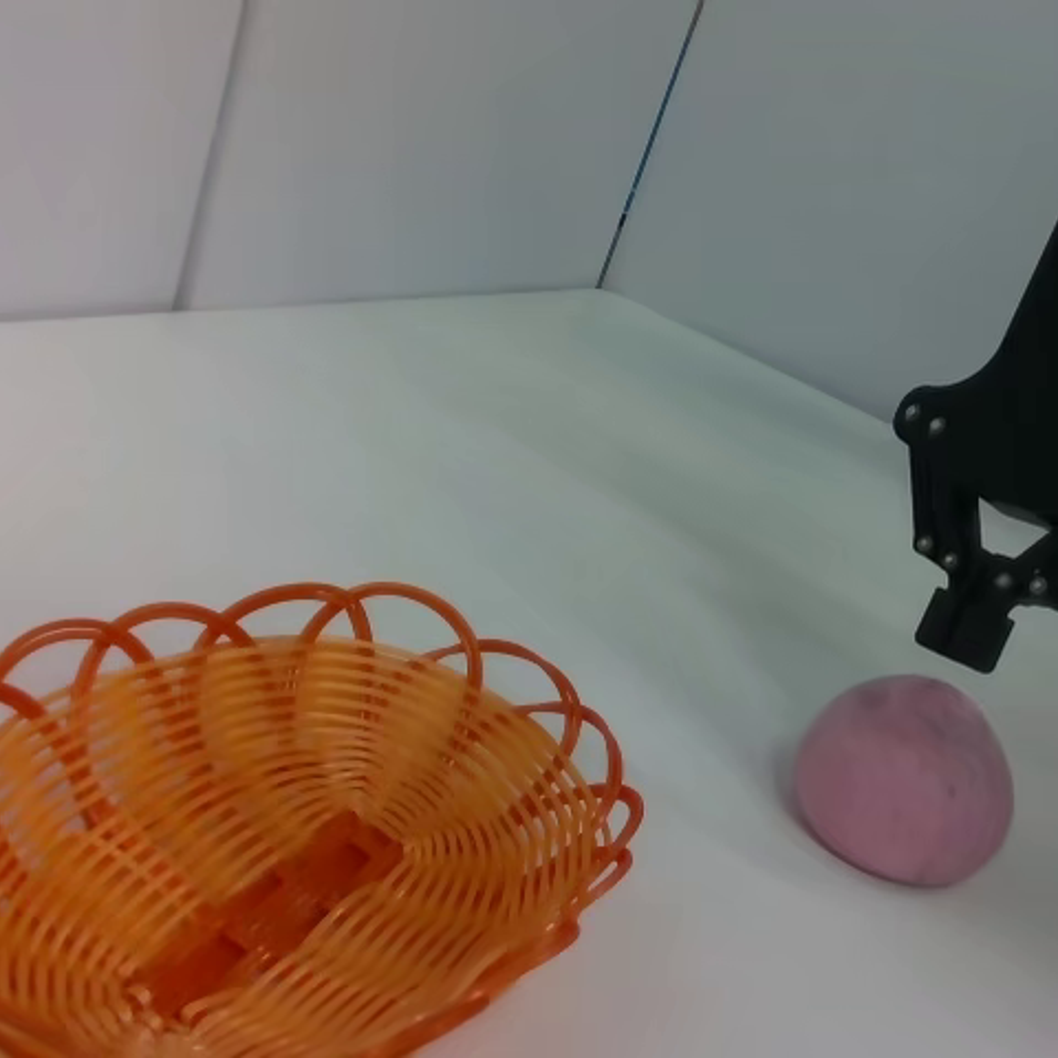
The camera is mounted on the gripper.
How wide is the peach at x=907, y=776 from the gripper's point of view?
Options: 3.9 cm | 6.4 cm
6.4 cm

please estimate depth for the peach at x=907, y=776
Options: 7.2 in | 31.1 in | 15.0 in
15.0 in

